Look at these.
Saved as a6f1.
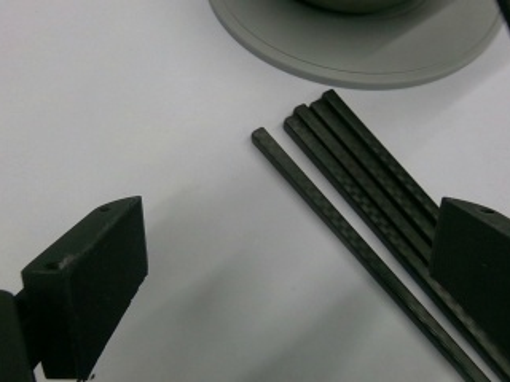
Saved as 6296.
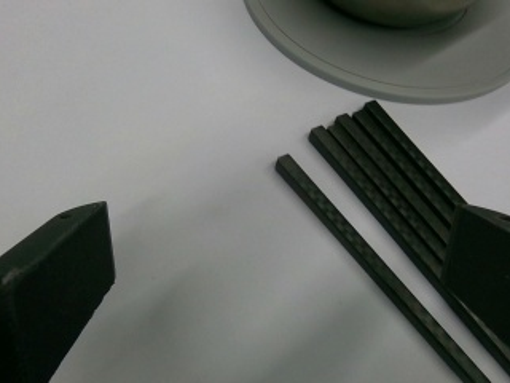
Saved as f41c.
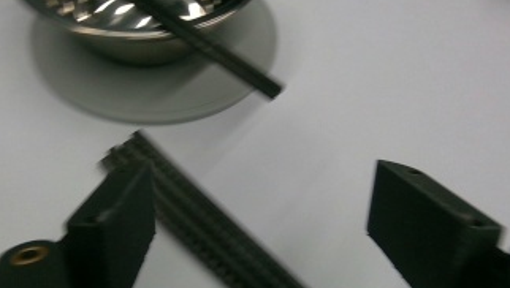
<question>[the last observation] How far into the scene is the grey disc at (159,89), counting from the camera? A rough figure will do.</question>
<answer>about 8 inches</answer>
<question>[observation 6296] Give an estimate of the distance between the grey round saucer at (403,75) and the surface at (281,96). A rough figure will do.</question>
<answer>about 2 inches</answer>
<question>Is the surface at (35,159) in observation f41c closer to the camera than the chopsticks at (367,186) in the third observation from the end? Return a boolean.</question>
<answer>false</answer>
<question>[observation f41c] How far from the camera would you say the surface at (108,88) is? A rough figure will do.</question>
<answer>about 8 inches</answer>
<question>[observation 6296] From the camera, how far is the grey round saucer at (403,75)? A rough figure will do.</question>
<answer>about 6 inches</answer>
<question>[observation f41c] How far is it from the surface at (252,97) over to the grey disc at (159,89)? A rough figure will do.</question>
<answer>about 2 inches</answer>
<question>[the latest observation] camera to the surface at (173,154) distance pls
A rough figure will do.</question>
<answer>about 7 inches</answer>
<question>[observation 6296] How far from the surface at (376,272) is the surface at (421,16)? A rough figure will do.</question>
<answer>about 5 inches</answer>
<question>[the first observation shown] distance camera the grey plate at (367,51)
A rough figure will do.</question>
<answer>about 6 inches</answer>
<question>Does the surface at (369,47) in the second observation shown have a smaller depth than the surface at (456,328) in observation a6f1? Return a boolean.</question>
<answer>false</answer>
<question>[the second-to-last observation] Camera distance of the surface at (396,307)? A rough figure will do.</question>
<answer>about 5 inches</answer>
